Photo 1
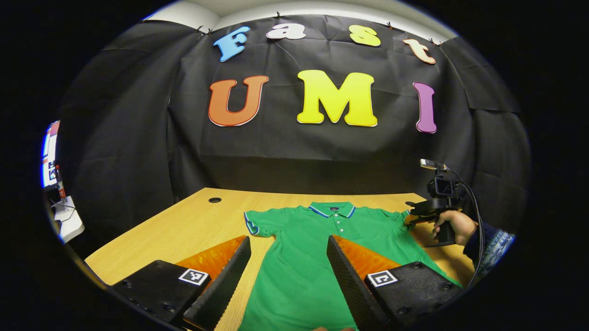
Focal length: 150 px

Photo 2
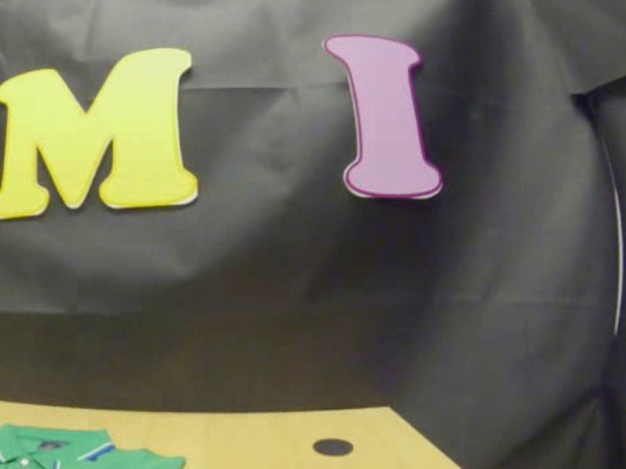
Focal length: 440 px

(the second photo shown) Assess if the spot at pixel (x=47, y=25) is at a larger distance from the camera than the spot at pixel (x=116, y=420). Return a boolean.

true

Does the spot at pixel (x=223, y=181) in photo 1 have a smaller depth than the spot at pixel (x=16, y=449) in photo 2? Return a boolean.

false

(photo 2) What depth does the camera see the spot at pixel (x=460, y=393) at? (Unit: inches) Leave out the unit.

24.1

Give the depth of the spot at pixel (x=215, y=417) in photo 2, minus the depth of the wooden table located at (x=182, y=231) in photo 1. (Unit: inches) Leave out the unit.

11.7

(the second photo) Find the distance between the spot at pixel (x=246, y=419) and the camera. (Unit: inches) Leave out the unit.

22.7

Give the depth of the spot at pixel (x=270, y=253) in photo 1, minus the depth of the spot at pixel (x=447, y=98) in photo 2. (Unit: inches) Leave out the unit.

-15.6

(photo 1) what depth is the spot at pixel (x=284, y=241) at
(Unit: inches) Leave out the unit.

11.8

